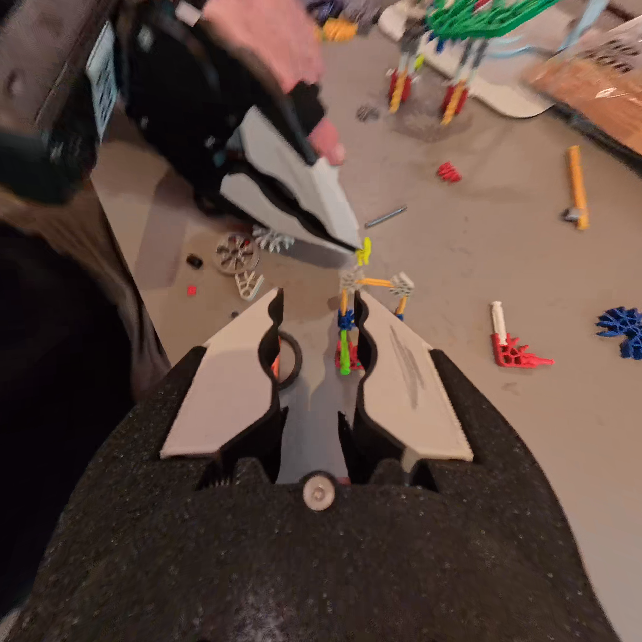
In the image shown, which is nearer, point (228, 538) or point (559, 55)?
point (228, 538)

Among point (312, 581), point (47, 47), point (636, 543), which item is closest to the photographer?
point (312, 581)

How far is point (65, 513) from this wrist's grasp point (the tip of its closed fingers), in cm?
12.3

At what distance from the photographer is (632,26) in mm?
287

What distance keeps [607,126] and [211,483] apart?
1.275 ft

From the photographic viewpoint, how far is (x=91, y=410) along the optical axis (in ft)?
0.752

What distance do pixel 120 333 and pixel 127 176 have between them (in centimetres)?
16.1

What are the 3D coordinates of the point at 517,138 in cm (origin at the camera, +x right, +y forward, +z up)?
(18.6, 25.5, 17.2)

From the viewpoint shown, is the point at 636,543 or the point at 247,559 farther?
the point at 636,543

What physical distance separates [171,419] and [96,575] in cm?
3.1

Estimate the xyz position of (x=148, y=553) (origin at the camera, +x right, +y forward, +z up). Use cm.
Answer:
(-2.8, 4.4, -3.8)

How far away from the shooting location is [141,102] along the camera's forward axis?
0.148m

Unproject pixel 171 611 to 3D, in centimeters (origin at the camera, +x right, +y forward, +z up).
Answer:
(-2.1, 3.8, -4.1)

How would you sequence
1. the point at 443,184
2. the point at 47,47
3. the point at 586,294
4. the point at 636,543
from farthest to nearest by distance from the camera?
the point at 443,184
the point at 586,294
the point at 636,543
the point at 47,47

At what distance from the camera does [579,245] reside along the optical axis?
0.216 m

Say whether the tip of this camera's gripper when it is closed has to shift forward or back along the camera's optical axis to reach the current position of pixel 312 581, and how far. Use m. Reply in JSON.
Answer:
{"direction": "back", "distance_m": 0.111}

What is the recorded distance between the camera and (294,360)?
198mm

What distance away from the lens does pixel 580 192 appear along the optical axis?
22.4cm

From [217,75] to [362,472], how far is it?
0.231m

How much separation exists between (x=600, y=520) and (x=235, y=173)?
30.2 cm

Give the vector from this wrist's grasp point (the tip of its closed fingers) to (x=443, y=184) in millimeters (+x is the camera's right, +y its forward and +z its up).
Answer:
(109, 90, 108)

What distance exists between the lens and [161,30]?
0.118m

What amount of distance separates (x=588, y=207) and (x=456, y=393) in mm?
265

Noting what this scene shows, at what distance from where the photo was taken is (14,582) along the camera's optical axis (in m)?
0.204

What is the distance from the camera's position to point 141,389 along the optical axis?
0.278 m

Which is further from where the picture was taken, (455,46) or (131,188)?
(455,46)

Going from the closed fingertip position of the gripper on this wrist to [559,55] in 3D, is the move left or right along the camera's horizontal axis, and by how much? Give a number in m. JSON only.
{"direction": "right", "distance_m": 0.239}
